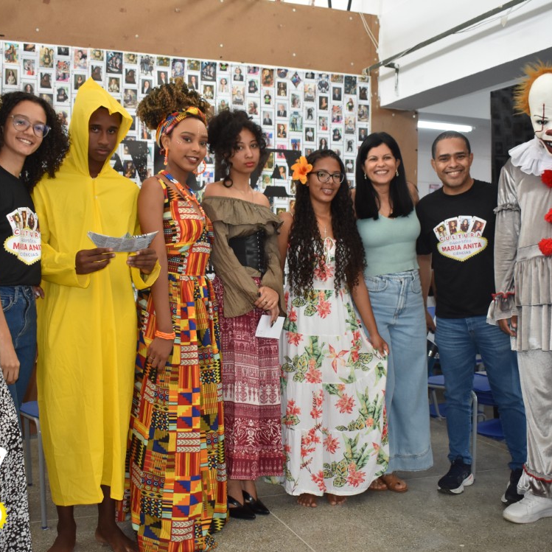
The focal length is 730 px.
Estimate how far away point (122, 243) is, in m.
2.432
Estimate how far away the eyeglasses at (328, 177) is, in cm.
328.0
